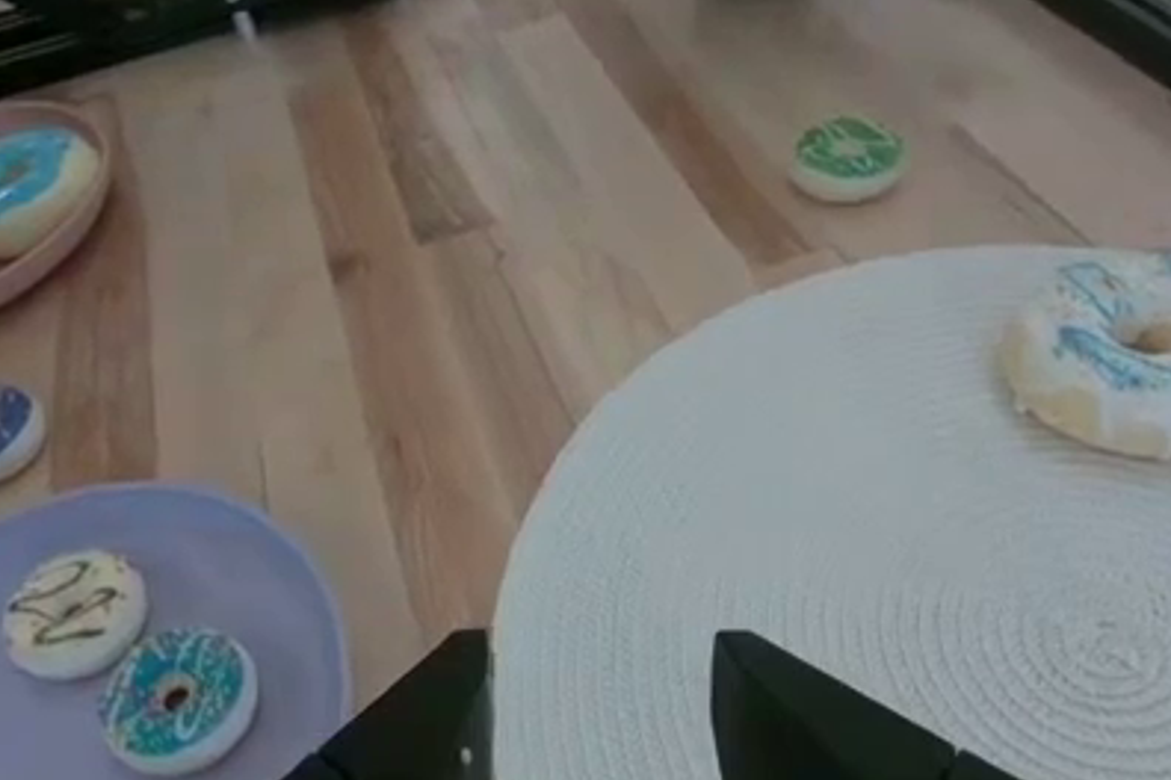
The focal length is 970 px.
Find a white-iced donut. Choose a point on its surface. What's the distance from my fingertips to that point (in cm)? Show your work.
Where the fingertips would meet: pixel (608, 674), depth ≈ 10.9 cm
White-iced donut: pixel (78, 604), depth ≈ 32.7 cm
Forward = object depth - fingertip depth = 32.7 - 10.9 = 21.8 cm
Right of the fingertips ≈ -15.8 cm
Down from the fingertips ≈ 1.3 cm
Distance = √(forward² + right² + down²) = √(21.8² + (-15.8)² + 1.3²) = 27.0 cm
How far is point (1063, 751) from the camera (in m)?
0.27
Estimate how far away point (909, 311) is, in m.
0.38
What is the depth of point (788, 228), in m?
0.42
